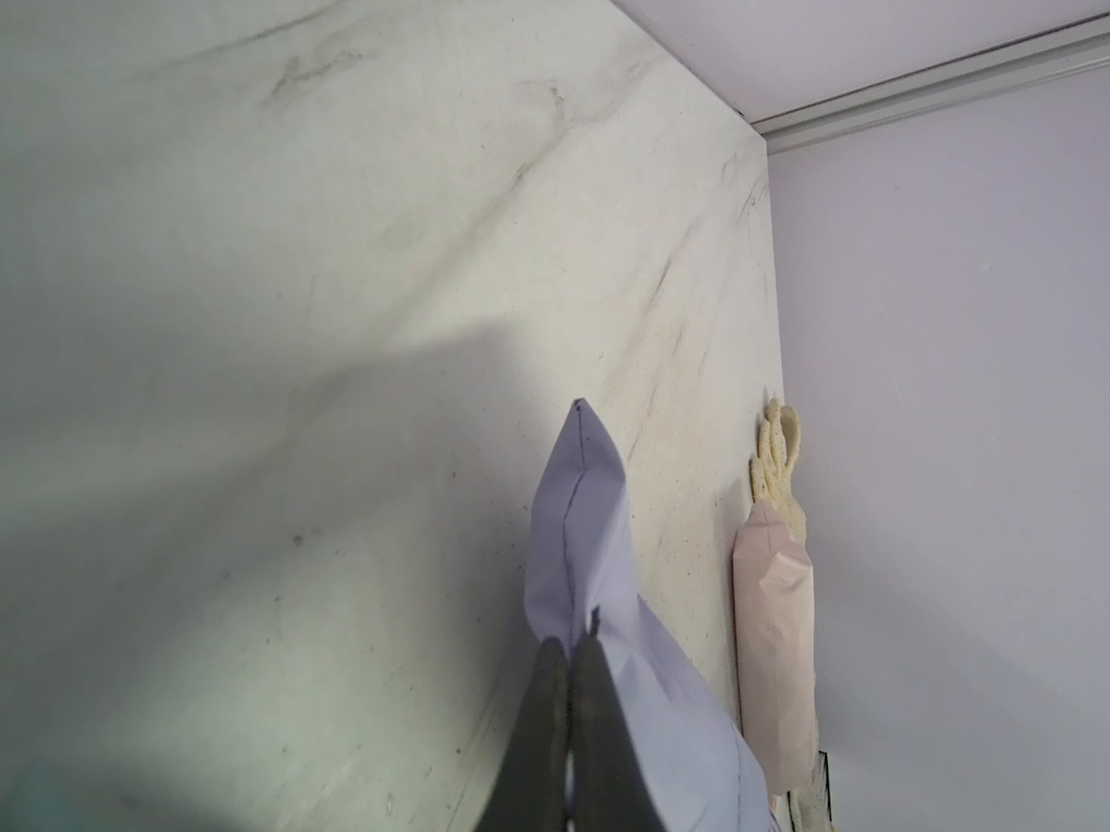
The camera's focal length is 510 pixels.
(1) Exceeds 0.09 metres in width: the smooth pale pink fabric roll? Yes or no?
Solution: no
(2) Which is nearer in depth, the cream knitted work glove seen at (x=780, y=432) or the smooth pale pink fabric roll?
Solution: the smooth pale pink fabric roll
(3) Judging from the image, how far is the cream knitted work glove seen at (x=780, y=432) from the smooth pale pink fabric roll seen at (x=770, y=558)?
Solution: 0.179 metres
